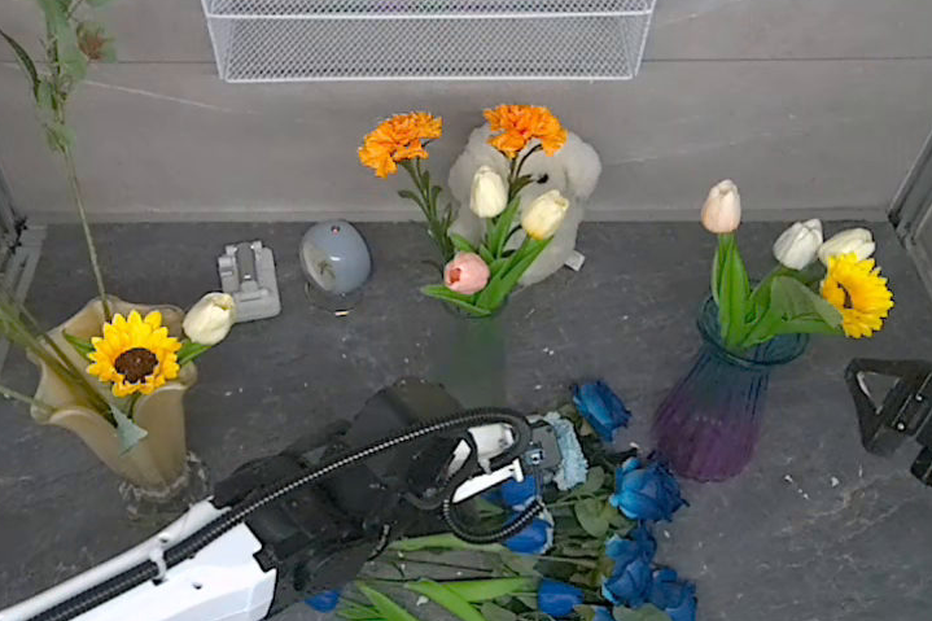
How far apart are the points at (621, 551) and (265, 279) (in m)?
0.542
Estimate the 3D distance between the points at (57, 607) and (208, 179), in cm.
81.6
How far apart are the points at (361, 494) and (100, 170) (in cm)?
77.0
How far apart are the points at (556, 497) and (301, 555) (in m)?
0.428
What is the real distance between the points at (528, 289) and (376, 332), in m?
0.196
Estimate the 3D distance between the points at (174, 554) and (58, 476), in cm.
55.1
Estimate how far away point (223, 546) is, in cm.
52.1
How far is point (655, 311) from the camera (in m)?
1.143
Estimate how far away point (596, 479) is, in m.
0.916
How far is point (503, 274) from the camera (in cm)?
86.4
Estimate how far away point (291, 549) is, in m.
0.531
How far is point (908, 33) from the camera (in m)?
1.061
